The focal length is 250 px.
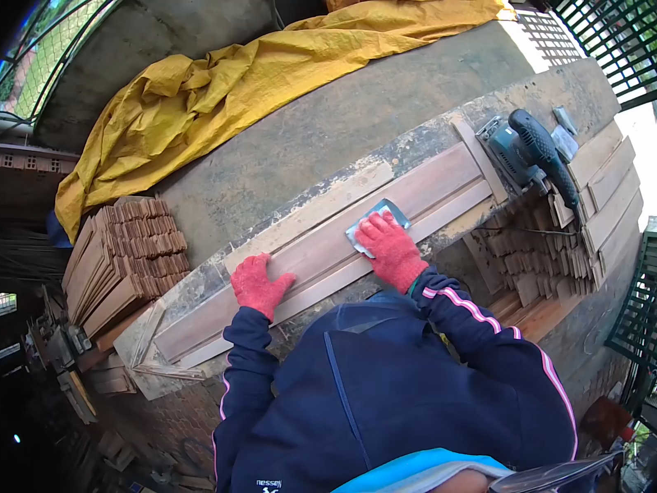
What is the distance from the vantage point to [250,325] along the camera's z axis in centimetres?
41.8

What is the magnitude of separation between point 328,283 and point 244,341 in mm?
216

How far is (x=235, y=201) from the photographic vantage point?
4.241 feet

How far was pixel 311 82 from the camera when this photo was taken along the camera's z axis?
1.184 metres

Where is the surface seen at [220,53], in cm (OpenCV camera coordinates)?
(-68.9, -115.6, 110.1)

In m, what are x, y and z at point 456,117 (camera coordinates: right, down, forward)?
(0.292, -0.302, 0.479)

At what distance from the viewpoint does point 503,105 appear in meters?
0.458

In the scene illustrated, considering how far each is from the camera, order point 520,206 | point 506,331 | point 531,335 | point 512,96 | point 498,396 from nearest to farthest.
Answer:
point 498,396, point 506,331, point 512,96, point 520,206, point 531,335

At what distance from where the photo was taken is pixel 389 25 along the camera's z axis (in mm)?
1039

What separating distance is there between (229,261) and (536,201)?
922 mm

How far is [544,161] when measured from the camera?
33.9 centimetres

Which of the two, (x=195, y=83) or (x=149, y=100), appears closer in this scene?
(x=149, y=100)

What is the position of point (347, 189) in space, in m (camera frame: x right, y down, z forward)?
(0.038, -0.119, 0.517)

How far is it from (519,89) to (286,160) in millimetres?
1088

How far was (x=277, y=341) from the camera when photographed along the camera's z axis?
0.567m

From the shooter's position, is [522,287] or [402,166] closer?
[402,166]

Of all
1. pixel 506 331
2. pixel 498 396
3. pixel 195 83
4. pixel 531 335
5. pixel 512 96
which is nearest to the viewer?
pixel 498 396

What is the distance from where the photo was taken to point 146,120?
97.5 cm

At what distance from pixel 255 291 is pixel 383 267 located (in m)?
0.244

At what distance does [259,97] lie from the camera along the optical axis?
1223 mm

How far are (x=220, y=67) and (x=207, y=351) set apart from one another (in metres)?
1.423

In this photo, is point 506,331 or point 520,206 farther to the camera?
point 520,206

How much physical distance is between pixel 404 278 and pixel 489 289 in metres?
1.099
